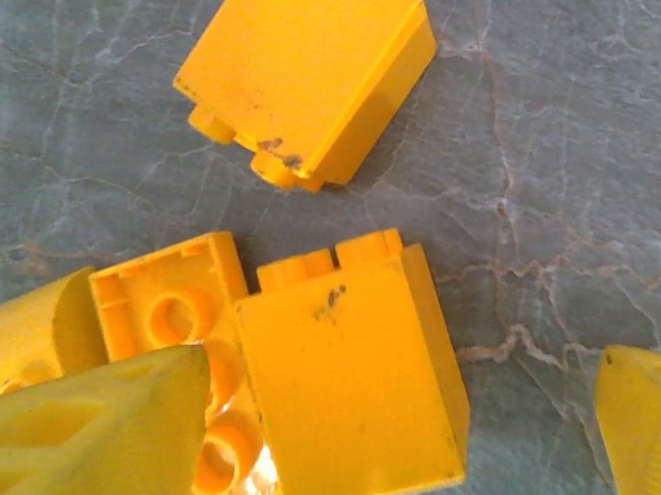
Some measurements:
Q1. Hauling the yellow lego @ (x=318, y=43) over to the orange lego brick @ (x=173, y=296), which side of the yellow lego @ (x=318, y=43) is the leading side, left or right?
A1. left

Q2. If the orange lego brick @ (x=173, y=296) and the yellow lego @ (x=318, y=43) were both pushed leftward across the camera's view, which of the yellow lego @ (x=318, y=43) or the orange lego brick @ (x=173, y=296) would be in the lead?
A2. the orange lego brick

